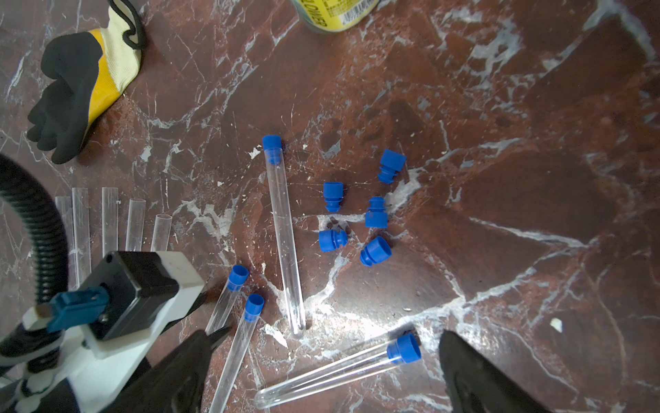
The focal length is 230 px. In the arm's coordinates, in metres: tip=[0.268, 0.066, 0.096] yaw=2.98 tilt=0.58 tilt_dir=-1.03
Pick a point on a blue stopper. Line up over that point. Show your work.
Blue stopper: pixel (376, 251)
Spot straight below the gripper: (369, 274)
Gap right in the image ~ 0.008 m
Gap up in the image ~ 0.021 m
Image right, in the arm's axes = (cos(yaw), sin(yaw)) = (cos(2.98), sin(2.98)) = (-0.987, 0.161)
Image up, in the arm's axes = (-sin(yaw), cos(yaw)) = (-0.161, -0.987)
Move = gap right * image right + gap up * image up = 0.008 * (-0.987, 0.161) + 0.021 * (-0.161, -0.987) = (-0.011, -0.019) m
Target = tip + move = (0.268, 0.066) + (-0.011, -0.019) = (0.257, 0.047) m
Length of the move = sqrt((-0.011)**2 + (-0.019)**2) = 0.022 m
Lined up before the move (within 0.02 m)? 0.022 >= 0.02, so no
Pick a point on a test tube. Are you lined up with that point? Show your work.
Test tube: pixel (386, 356)
Spot straight below the gripper: (369, 274)
Gap right in the image ~ 0.013 m
Gap up in the image ~ -0.058 m
Image right, in the arm's axes = (cos(yaw), sin(yaw)) = (cos(2.98), sin(2.98)) = (-0.987, 0.161)
Image up, in the arm's axes = (-sin(yaw), cos(yaw)) = (-0.161, -0.987)
Move = gap right * image right + gap up * image up = 0.013 * (-0.987, 0.161) + (-0.058) * (-0.161, -0.987) = (-0.003, 0.059) m
Target = tip + move = (0.268, 0.066) + (-0.003, 0.059) = (0.265, 0.125) m
Length of the move = sqrt((-0.003)**2 + 0.059**2) = 0.059 m
Lined up (within 0.02 m)? 0.059 >= 0.02, so no
